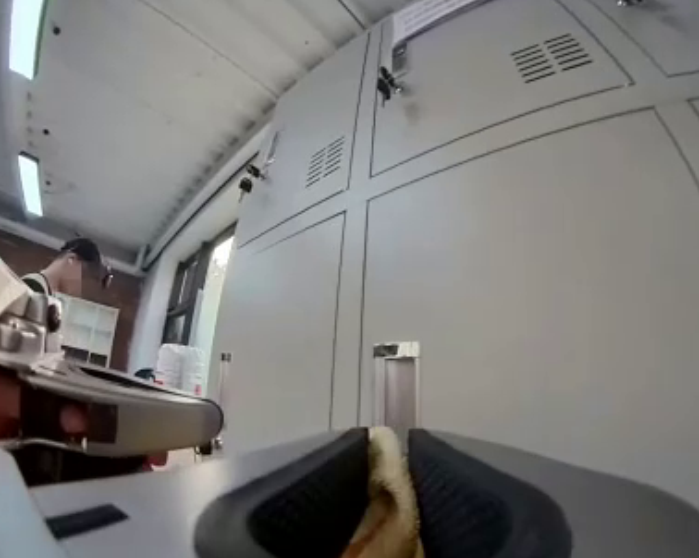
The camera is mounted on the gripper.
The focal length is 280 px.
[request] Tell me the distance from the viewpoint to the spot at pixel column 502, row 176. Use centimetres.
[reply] 18.4 cm
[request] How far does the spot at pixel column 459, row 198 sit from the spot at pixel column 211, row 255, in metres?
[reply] 3.233 m
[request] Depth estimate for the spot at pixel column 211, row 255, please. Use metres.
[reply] 3.001 m
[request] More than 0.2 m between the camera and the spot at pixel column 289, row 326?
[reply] yes
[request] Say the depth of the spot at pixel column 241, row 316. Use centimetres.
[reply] 38.7 cm
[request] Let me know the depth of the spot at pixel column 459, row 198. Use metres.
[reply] 0.204 m
